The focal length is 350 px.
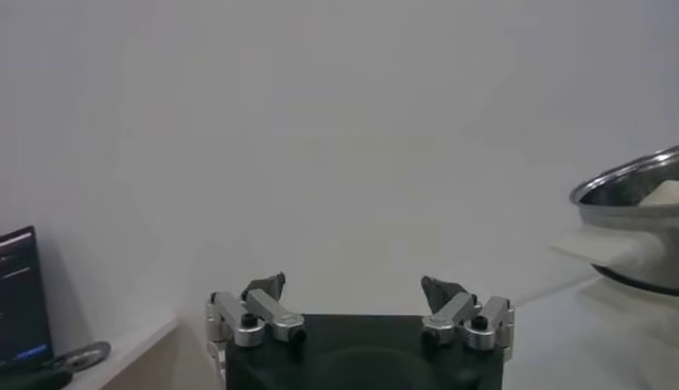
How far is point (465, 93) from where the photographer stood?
0.63 meters

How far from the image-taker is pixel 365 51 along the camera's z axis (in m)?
0.63

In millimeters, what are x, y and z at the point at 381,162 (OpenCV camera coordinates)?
(73, -61, 638)

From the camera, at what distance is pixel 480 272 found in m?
0.65

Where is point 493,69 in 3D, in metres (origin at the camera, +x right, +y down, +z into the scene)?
(0.276, -0.230, 0.628)

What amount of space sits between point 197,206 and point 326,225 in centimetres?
24.2

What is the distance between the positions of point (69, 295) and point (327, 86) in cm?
63.5

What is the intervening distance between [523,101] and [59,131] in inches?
33.84

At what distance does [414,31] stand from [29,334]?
877mm

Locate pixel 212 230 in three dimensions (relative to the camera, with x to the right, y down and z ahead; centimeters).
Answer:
(-24.0, 6.4, 65.1)

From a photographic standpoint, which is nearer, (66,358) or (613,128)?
(66,358)

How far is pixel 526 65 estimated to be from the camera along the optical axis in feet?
2.06

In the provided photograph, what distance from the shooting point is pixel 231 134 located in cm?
64.0

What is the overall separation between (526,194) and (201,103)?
621 millimetres

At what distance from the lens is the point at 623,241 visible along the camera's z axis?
288mm

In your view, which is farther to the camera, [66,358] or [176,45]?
[176,45]

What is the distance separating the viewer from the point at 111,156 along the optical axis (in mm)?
647

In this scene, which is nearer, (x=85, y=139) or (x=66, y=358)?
(x=66, y=358)

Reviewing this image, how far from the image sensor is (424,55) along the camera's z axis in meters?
0.63

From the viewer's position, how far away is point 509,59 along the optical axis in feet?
2.06

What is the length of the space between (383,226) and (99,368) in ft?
1.61
